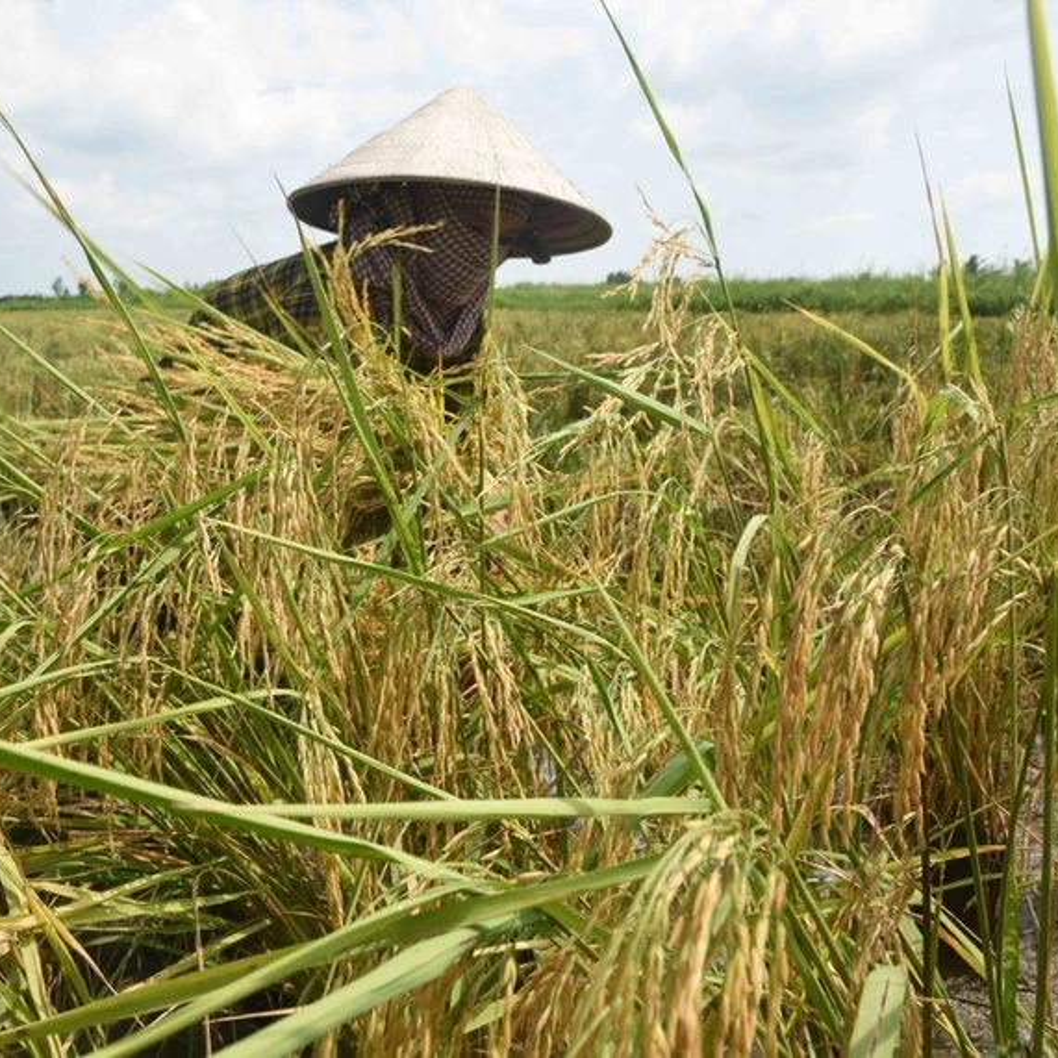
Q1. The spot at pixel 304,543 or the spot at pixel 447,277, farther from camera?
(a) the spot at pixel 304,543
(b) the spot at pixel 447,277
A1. b

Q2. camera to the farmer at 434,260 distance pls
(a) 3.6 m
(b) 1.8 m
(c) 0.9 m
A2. b

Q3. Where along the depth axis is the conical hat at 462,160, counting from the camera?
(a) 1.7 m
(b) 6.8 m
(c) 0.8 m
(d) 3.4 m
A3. a

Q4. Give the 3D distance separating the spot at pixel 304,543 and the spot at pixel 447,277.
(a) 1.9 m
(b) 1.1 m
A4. b

